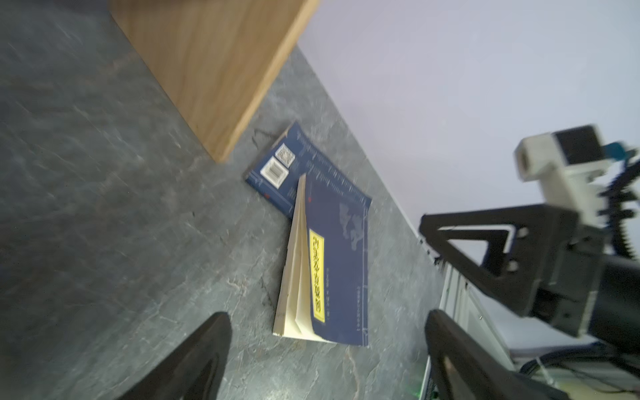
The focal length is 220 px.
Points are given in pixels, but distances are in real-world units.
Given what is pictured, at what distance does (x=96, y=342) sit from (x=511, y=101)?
0.603m

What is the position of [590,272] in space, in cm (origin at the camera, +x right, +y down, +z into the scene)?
(15.0, 4.0, 12.6)

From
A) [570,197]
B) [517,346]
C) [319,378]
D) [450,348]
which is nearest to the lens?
[450,348]

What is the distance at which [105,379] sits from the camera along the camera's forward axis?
0.492 ft

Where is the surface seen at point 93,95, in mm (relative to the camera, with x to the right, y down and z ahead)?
(-219, -90, 212)

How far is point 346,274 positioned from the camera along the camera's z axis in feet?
0.963

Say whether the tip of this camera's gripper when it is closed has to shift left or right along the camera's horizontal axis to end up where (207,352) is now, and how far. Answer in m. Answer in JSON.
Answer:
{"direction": "left", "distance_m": 0.039}

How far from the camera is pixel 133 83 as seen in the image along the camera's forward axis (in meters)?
0.240

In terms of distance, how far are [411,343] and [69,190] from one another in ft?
1.421

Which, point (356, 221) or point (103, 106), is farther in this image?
point (356, 221)

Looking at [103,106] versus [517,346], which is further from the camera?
[517,346]

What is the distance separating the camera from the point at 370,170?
0.484 m

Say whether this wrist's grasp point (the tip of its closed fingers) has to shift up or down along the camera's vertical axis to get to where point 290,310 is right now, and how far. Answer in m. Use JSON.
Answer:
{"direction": "down", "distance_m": 0.056}

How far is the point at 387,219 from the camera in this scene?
44.9 centimetres

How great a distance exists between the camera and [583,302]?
0.126 metres

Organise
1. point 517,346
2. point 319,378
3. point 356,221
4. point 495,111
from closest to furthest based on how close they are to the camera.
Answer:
point 319,378 → point 356,221 → point 495,111 → point 517,346

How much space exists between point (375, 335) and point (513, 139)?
411mm

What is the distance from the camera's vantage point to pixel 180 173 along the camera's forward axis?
0.766ft

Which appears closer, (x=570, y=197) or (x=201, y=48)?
(x=570, y=197)

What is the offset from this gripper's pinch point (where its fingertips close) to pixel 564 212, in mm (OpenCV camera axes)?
(138, -43, 34)

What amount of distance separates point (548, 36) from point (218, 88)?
496mm

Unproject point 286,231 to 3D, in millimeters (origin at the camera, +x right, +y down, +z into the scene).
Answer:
(-48, 41, 287)

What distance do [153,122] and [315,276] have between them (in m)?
0.231

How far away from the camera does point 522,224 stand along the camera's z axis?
0.454 ft

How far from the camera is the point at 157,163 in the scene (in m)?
0.223

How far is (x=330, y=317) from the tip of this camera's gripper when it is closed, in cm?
16.7

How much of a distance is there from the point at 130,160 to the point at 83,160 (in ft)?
0.101
